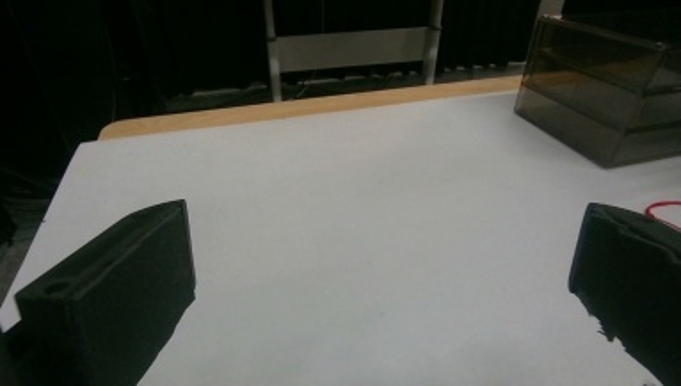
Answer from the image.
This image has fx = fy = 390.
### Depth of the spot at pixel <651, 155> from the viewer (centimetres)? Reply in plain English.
From the lens, the spot at pixel <651, 155> is about 35.0 cm away.

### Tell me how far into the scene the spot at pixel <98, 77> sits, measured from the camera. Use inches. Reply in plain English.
The range from the camera to the spot at pixel <98, 77> is 48.2 in.

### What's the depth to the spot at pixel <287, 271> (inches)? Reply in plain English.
The camera sees the spot at pixel <287, 271> at a depth of 9.5 in.

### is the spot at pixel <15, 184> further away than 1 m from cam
Yes.

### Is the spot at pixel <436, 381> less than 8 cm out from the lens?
No.

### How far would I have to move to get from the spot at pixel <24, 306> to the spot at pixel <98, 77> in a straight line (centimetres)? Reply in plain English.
The Euclidean distance from the spot at pixel <24, 306> to the spot at pixel <98, 77> measures 142.3 cm.

